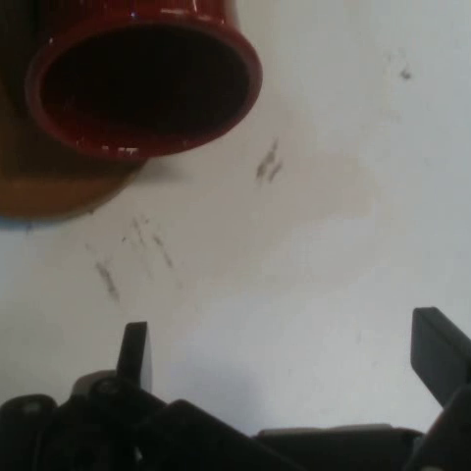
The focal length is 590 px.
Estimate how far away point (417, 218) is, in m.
0.34
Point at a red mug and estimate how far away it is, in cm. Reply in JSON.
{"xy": [146, 74], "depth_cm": 31.2}
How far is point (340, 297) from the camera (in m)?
0.32
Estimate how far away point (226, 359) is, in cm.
30.6
